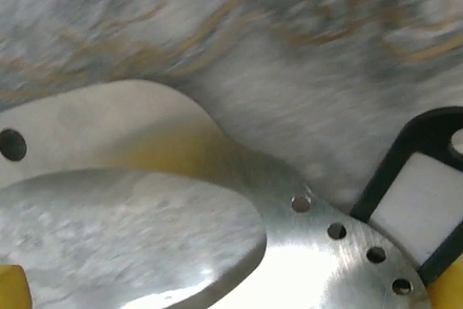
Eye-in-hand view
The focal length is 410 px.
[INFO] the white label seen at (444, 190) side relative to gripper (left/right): right
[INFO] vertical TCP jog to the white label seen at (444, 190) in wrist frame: 25 millimetres up
